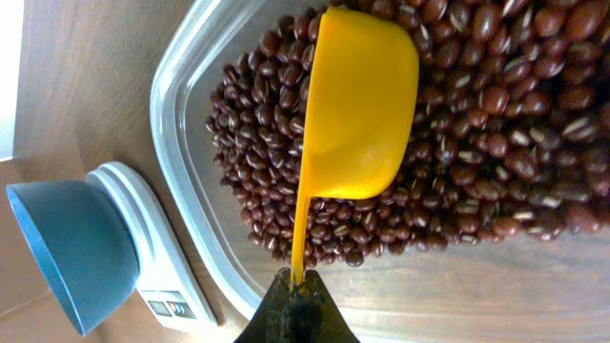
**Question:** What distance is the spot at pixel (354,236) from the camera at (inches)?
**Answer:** Roughly 5 in from the viewpoint.

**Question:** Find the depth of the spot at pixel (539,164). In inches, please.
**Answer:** Its depth is about 3 in.

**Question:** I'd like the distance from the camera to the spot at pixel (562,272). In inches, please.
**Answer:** Around 5 in.

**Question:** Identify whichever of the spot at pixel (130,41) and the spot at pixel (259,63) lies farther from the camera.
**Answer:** The spot at pixel (130,41), it's more distant.

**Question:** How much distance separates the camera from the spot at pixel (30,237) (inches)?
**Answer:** The depth is 14 in.

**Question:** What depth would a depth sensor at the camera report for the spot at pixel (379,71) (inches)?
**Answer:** About 3 in.

